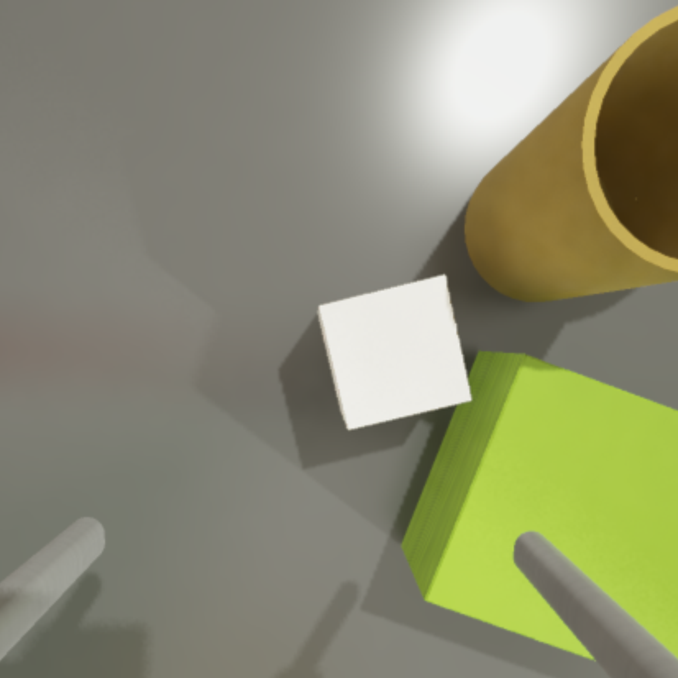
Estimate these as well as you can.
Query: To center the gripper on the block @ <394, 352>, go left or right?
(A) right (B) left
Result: A
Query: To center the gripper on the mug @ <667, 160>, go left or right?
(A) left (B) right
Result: B
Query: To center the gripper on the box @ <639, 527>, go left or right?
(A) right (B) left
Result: A
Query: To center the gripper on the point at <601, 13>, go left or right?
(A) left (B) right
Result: B
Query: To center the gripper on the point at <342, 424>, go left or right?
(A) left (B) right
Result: B
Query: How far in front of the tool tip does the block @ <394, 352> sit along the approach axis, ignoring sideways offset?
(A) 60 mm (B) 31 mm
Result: A
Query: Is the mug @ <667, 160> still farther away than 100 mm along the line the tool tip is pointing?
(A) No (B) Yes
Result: A
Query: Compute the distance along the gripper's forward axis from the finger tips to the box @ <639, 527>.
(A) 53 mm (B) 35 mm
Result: A
